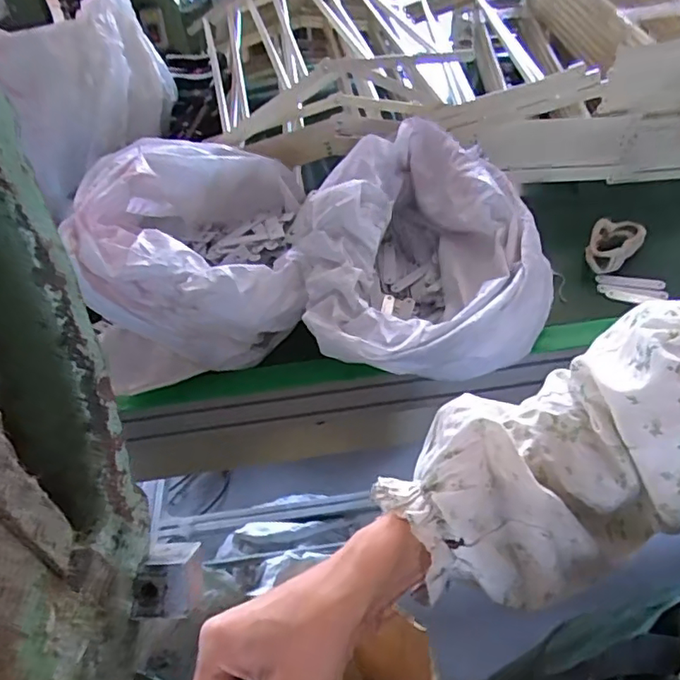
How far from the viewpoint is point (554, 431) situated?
0.339 m

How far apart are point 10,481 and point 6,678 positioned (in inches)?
1.58

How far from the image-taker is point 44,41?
0.935 metres

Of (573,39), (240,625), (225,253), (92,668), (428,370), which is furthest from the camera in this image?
(573,39)

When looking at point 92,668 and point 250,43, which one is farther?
point 250,43

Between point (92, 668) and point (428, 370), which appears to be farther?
point (428, 370)

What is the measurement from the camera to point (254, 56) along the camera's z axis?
4.812 feet

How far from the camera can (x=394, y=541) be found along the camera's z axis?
0.297 meters

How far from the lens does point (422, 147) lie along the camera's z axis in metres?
0.804

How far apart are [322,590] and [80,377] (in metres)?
0.173

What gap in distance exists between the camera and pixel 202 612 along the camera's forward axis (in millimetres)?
1326

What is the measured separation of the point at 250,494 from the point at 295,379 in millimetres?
903

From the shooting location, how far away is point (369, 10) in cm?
131.8

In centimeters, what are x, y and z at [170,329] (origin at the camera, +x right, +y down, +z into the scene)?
(-20.2, -1.3, 67.5)

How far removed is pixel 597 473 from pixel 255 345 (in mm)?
490

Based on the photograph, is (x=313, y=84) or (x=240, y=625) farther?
(x=313, y=84)

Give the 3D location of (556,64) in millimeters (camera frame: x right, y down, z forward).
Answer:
(490, -622, 1279)

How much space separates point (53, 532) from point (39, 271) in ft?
0.231

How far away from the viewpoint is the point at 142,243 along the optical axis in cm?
63.5

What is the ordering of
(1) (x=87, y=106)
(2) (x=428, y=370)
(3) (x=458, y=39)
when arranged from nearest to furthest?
(2) (x=428, y=370) < (1) (x=87, y=106) < (3) (x=458, y=39)

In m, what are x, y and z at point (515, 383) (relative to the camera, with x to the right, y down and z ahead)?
(0.235, 0.058, 0.760)

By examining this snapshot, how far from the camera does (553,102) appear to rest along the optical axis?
0.840 m

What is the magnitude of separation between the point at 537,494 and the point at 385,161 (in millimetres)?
616
